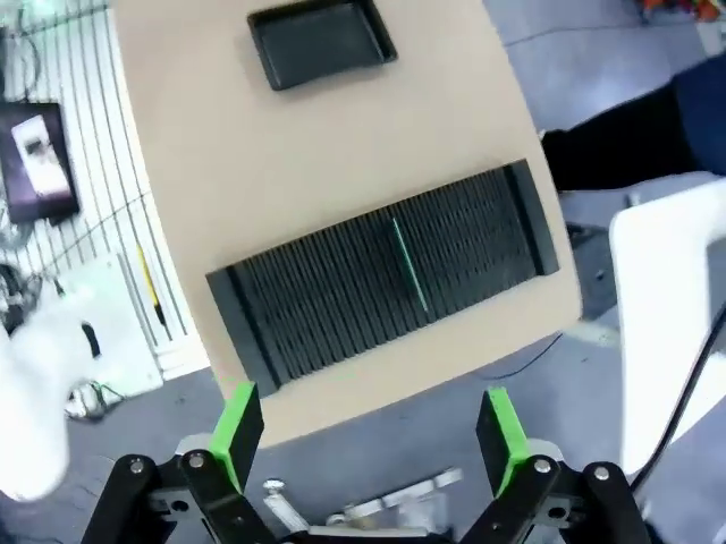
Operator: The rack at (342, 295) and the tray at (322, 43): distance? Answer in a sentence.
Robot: As the crow flies, the rack at (342, 295) to the tray at (322, 43) is 37 cm.
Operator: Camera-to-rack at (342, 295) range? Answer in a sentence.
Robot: From where the picture was taken, the rack at (342, 295) is about 54 cm away.
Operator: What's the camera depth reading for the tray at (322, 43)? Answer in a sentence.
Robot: The distance from the camera to the tray at (322, 43) is 53 cm.
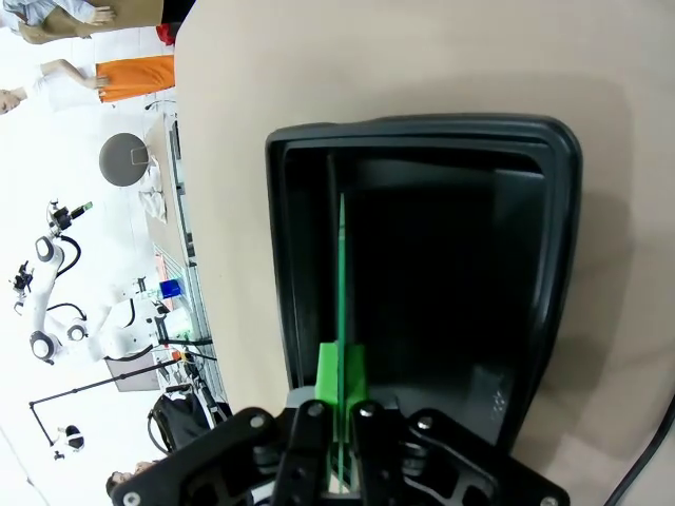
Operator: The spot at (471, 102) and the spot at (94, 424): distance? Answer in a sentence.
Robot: As the crow flies, the spot at (471, 102) to the spot at (94, 424) is 296 cm.
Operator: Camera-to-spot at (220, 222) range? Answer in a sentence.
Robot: From where the picture was taken, the spot at (220, 222) is about 37 cm away.
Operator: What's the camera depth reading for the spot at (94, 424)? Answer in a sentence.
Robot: The distance from the camera to the spot at (94, 424) is 214 cm.
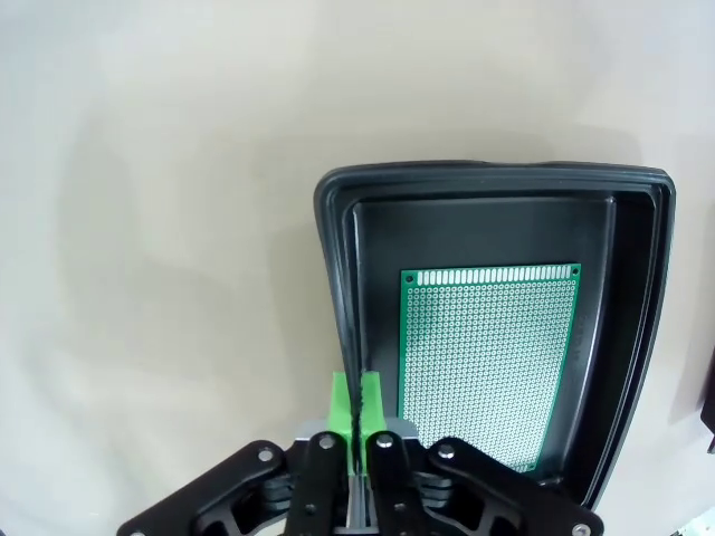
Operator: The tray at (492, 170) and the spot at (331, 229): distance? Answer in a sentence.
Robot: As the crow flies, the tray at (492, 170) to the spot at (331, 229) is 5 cm.
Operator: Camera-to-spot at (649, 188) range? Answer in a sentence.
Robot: From where the picture was taken, the spot at (649, 188) is about 11 cm away.
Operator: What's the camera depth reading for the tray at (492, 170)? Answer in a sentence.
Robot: The distance from the camera to the tray at (492, 170) is 11 cm.
